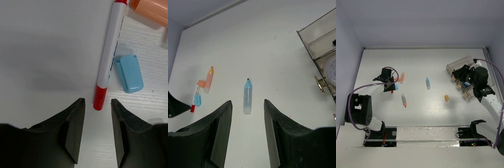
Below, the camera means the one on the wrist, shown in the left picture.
the light-blue cap at pixel (130, 73) width (meters): 0.024
